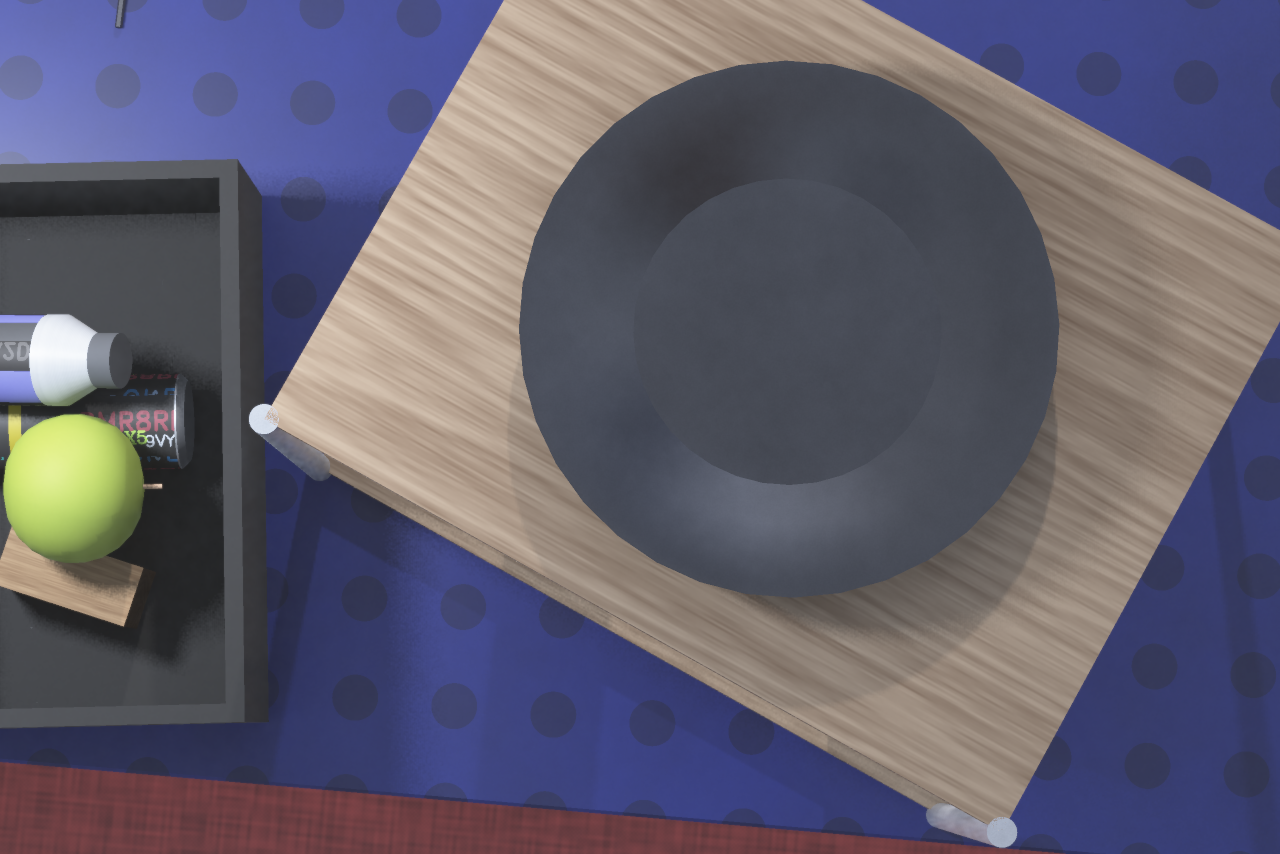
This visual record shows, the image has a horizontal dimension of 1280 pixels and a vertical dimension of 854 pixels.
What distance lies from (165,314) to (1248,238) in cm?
63.2

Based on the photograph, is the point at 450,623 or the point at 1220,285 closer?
the point at 1220,285

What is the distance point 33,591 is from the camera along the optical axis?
5.839 feet

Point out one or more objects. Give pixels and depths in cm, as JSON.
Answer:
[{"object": "bottle", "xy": [58, 360], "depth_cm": 173.4}]

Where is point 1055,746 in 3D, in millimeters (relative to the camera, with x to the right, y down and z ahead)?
(234, 180, 1829)

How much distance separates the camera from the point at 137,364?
1.84 metres

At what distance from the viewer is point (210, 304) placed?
6.052 ft

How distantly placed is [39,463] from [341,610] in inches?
8.10

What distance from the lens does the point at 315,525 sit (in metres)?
1.84

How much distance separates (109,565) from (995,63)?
0.58 metres

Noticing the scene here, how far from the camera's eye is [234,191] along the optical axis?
68.22 inches

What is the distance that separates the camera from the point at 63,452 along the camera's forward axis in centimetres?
172.1

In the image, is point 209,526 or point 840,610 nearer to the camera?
point 840,610

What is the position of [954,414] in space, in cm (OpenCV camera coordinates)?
(14.9, -0.6, 153.8)

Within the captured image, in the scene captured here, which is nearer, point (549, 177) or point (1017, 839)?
point (549, 177)

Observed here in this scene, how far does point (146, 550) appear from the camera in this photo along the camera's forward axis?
183.2cm

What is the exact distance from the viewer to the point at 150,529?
1.83 metres

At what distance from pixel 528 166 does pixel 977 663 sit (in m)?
0.32
